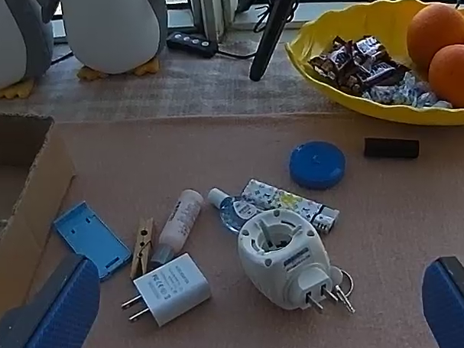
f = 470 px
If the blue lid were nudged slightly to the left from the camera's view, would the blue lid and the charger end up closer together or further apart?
closer together
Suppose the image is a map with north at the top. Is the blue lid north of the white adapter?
yes
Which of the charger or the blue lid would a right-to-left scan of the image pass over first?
the blue lid
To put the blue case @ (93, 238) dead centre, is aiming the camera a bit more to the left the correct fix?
yes
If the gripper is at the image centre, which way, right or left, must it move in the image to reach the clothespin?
left
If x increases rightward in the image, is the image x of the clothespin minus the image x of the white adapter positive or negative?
negative
